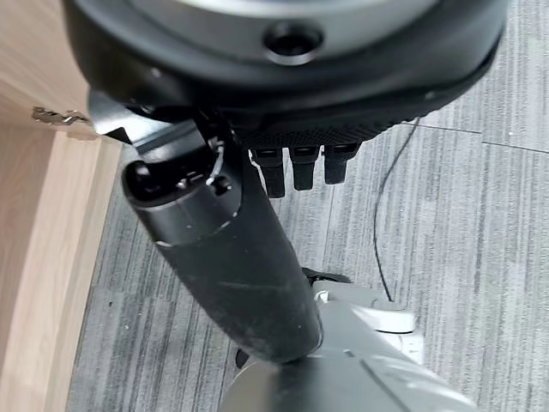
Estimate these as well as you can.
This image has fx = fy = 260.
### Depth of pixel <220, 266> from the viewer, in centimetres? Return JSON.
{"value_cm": 7.1}

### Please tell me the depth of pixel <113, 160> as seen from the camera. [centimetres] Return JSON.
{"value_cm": 59.3}

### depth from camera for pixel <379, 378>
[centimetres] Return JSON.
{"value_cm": 12.3}

